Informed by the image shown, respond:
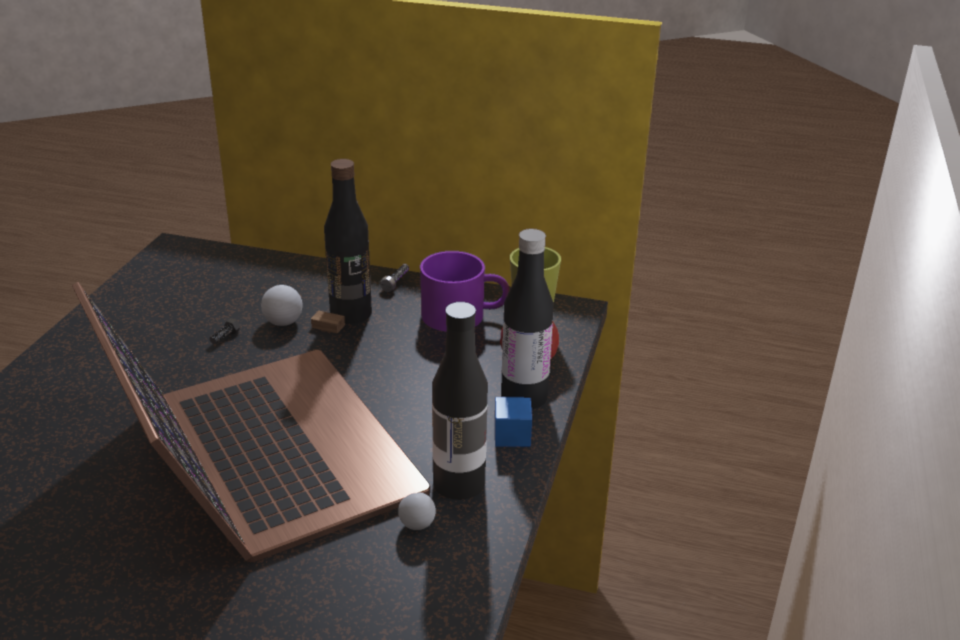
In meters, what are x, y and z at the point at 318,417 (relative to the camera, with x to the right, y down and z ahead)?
(-0.196, 0.119, 1.252)

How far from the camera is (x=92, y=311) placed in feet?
3.633

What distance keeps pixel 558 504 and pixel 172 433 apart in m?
1.123

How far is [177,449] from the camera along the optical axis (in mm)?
1021

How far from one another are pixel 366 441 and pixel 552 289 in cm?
34.5

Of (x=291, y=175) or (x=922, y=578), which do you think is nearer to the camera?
(x=922, y=578)

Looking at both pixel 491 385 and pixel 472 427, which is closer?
pixel 472 427

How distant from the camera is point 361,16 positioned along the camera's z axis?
64.45 inches

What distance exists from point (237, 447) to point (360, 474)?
15.4 centimetres

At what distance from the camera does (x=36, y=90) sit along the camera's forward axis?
14.026ft

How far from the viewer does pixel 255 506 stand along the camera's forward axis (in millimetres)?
1118

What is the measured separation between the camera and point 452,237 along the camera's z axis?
5.918ft

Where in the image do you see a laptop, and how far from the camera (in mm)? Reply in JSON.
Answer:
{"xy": [268, 446], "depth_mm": 1203}

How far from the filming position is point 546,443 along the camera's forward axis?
1237mm

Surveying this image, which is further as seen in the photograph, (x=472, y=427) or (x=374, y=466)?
(x=374, y=466)

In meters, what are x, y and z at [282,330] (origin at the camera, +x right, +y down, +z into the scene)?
(-0.275, 0.015, 1.435)

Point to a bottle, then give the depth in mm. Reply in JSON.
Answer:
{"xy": [347, 248], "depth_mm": 1388}

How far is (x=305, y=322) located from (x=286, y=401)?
0.660 feet

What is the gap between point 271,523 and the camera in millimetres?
1095
